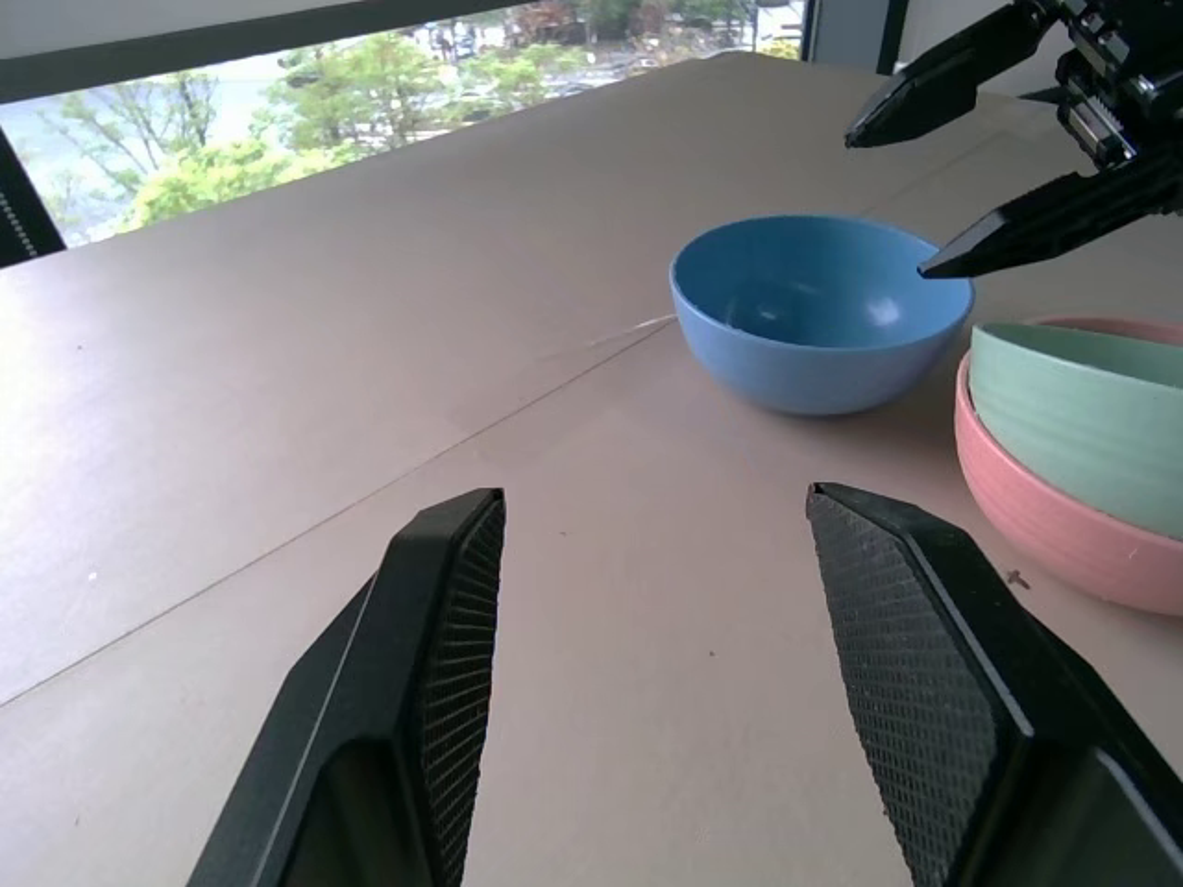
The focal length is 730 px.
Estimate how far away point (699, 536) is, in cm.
28.6
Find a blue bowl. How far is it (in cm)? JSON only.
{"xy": [810, 313], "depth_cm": 39.2}
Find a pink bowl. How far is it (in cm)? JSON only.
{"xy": [1128, 564], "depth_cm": 22.7}
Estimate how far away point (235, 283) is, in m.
0.472
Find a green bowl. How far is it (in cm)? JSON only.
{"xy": [1082, 405], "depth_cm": 22.2}
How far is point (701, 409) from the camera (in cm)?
34.7
